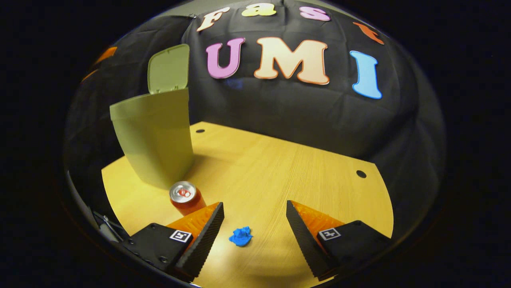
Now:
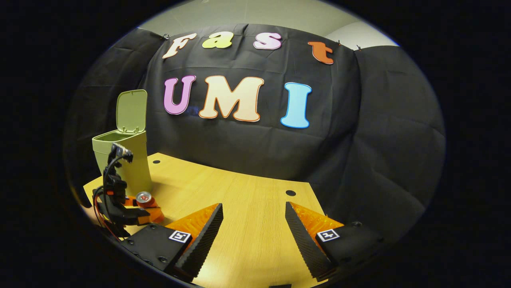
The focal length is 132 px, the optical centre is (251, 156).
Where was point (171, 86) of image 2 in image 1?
[215, 51]
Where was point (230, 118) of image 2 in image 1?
[294, 79]
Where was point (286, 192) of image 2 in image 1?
[357, 172]
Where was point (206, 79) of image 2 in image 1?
[259, 40]
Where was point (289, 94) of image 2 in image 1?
[357, 61]
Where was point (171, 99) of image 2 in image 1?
[216, 63]
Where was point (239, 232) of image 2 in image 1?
hidden
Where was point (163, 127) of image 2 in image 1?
[208, 94]
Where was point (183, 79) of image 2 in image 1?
[229, 42]
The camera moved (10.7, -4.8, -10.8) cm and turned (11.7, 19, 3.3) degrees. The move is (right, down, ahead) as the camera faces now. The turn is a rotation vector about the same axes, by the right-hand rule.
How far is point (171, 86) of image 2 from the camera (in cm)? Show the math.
Match in image 1: (215, 51)
Lens distortion: too large to triangulate
Depth by eye ≈ 63.3 cm
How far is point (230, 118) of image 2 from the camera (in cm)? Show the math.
Match in image 1: (294, 79)
Lens distortion: too large to triangulate
Depth by eye ≈ 67.3 cm
